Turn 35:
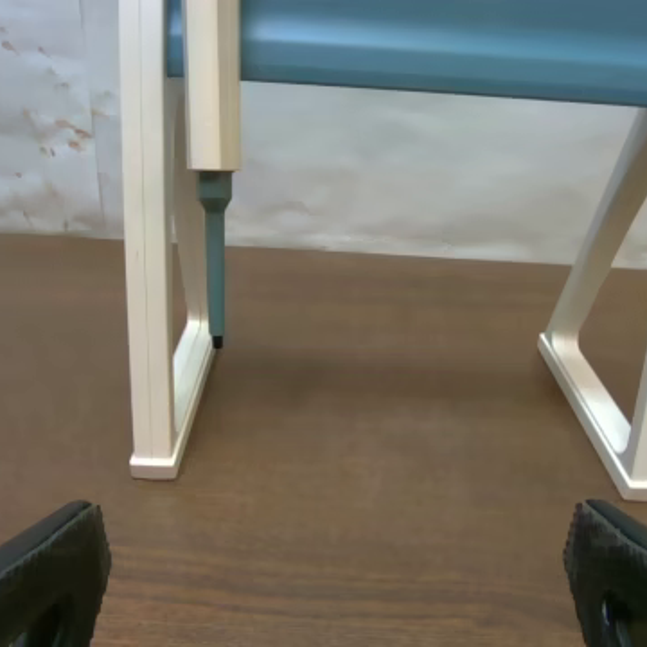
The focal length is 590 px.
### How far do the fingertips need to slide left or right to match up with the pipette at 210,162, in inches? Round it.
2 to the left

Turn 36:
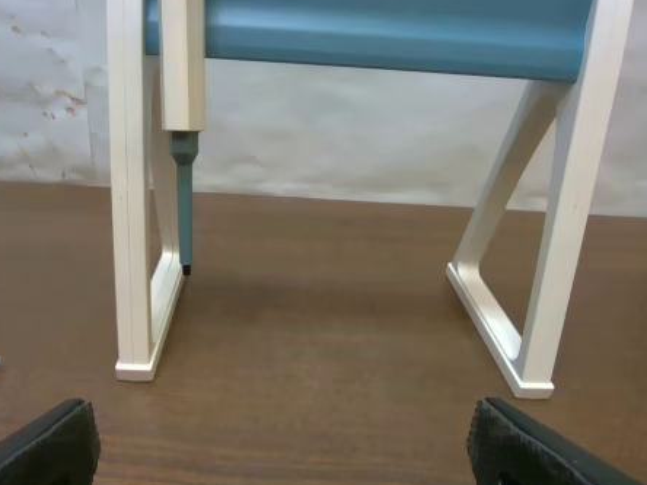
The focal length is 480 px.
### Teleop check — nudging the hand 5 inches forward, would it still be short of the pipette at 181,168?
Yes.

